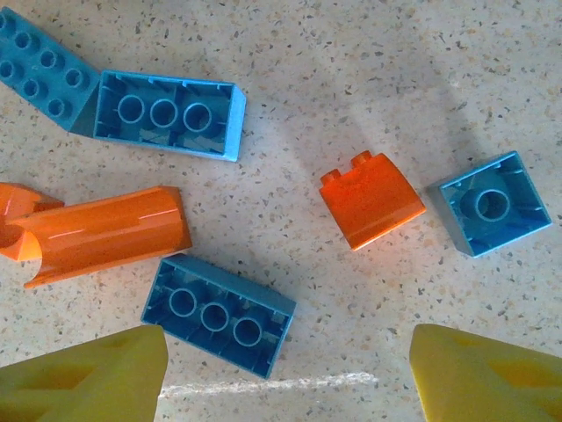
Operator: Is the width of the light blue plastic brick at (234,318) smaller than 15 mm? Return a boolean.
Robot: False
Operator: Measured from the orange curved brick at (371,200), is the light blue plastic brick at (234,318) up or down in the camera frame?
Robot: Down
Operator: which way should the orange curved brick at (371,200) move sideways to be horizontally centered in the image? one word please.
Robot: Left
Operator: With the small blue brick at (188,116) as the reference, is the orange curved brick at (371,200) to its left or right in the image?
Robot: Right
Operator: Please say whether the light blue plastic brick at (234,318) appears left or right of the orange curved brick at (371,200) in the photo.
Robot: Left
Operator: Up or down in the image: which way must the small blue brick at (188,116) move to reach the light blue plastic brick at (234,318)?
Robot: Down
